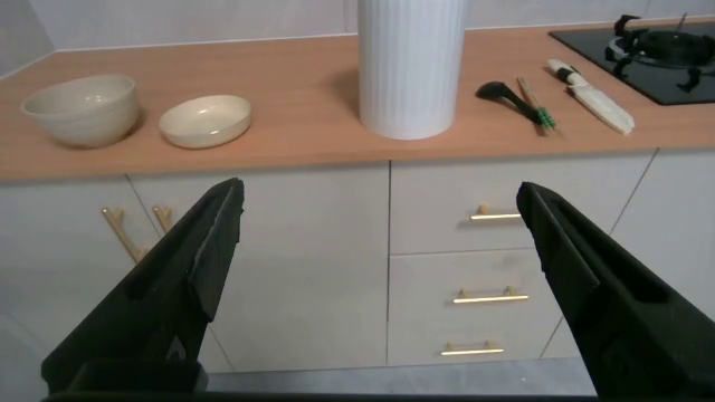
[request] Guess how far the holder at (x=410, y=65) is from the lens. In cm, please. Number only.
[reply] 39.8
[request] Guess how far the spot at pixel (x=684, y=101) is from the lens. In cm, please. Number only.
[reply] 51.5
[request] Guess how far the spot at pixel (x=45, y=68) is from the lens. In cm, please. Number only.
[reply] 74.8
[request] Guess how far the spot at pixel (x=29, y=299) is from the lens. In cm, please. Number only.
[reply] 64.4
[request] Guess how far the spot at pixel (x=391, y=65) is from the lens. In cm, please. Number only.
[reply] 40.3
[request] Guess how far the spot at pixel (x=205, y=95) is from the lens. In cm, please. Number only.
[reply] 58.5
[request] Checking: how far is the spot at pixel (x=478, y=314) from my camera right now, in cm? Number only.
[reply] 70.2
